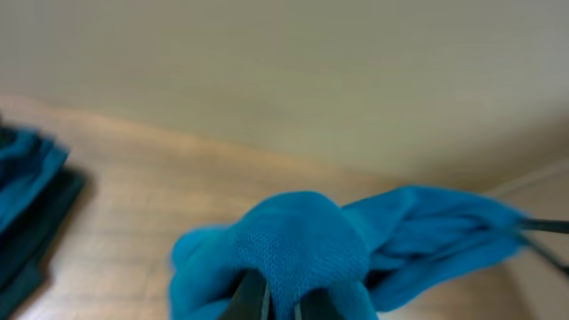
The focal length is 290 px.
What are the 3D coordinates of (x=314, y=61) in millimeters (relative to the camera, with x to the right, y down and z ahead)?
(49, -170, 496)

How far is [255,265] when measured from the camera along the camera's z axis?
8.6cm

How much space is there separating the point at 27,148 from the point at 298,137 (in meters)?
0.469

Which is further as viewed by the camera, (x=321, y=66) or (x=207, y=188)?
(x=207, y=188)

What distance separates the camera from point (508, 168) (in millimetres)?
834

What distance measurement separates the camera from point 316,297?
0.063 metres

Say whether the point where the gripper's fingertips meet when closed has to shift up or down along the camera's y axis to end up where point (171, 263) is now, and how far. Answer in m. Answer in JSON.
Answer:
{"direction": "down", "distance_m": 0.134}

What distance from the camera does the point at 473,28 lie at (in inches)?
18.07

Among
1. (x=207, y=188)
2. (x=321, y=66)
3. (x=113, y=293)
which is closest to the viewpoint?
(x=113, y=293)

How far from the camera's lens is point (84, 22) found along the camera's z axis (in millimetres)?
416

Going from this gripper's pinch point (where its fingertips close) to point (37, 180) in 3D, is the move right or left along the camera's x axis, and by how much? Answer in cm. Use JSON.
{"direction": "left", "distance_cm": 32.9}

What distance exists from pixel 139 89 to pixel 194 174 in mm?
188

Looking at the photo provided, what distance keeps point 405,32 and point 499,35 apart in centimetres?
16.0

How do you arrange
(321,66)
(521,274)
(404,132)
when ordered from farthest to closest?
(521,274) → (404,132) → (321,66)

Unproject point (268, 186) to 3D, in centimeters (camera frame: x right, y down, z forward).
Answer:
(-3.7, 5.7, 64.4)

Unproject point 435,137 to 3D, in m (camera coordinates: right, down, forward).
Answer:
(0.362, -0.056, 0.693)

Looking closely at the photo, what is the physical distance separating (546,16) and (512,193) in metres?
0.615

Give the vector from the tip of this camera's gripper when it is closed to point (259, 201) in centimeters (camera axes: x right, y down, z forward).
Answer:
(-5.5, 5.2, 51.5)

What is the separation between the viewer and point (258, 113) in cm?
59.1

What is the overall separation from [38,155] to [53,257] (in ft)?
0.481

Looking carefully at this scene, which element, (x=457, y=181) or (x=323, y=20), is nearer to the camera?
(x=323, y=20)

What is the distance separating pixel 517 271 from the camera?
0.826 m

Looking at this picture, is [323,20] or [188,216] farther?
[188,216]

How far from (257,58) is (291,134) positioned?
0.210 metres

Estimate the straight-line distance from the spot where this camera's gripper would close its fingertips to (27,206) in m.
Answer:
0.416

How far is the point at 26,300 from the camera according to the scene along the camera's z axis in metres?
0.370

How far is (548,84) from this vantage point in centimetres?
57.1
